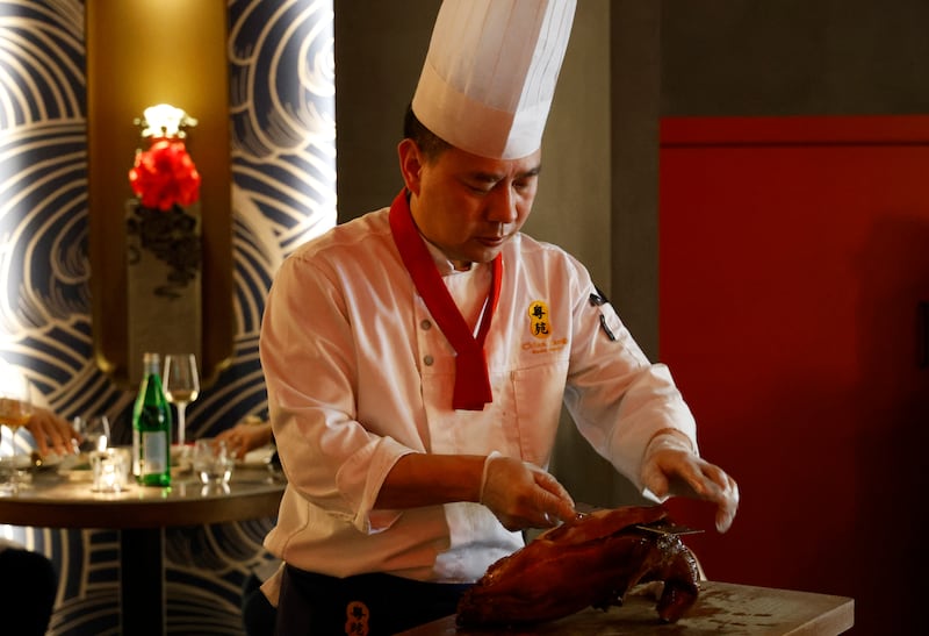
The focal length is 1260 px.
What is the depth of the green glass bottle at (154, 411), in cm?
365.6
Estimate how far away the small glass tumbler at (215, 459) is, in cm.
375.2
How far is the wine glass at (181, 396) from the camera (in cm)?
388.7
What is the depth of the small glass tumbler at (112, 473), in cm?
357.8
